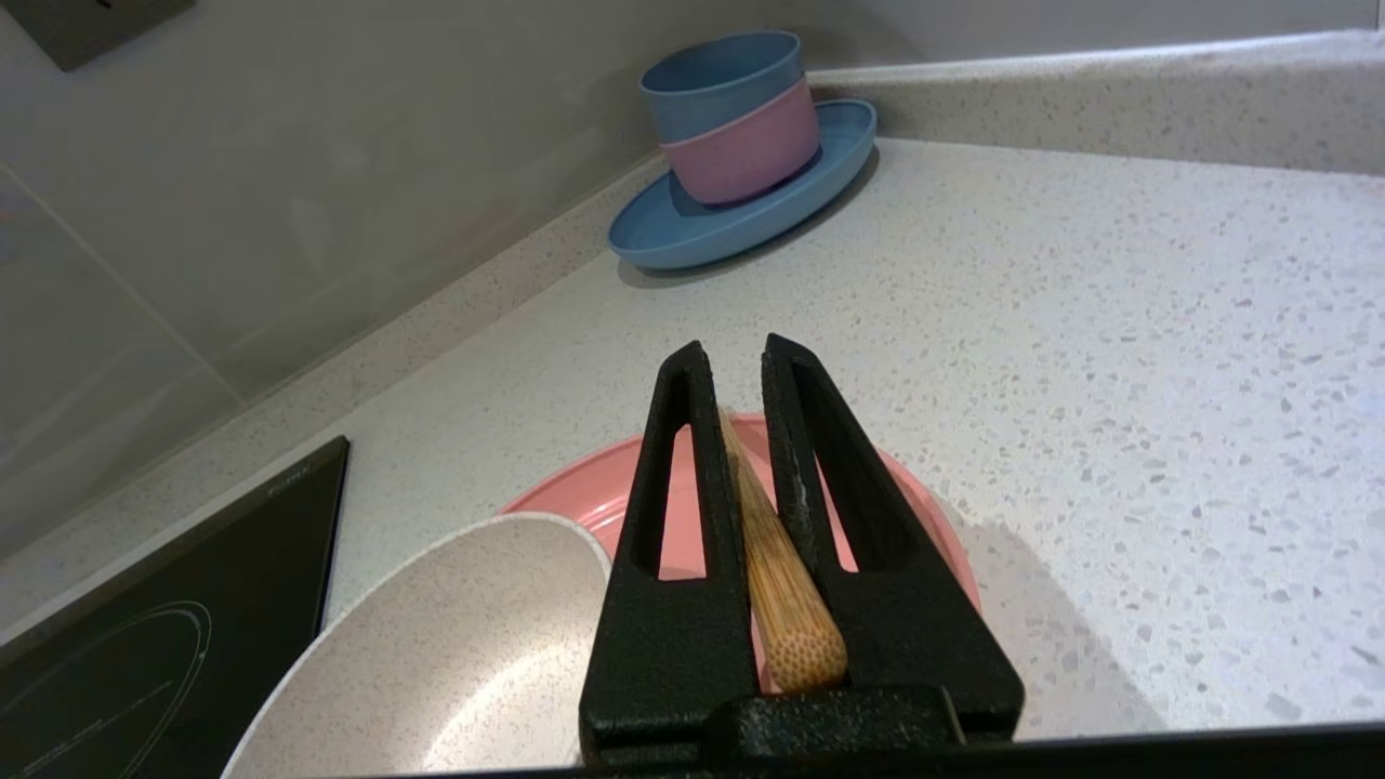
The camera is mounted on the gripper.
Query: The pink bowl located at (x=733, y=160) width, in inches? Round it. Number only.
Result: 2
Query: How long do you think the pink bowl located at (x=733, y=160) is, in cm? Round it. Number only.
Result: 9
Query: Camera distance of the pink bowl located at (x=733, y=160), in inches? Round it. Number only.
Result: 17
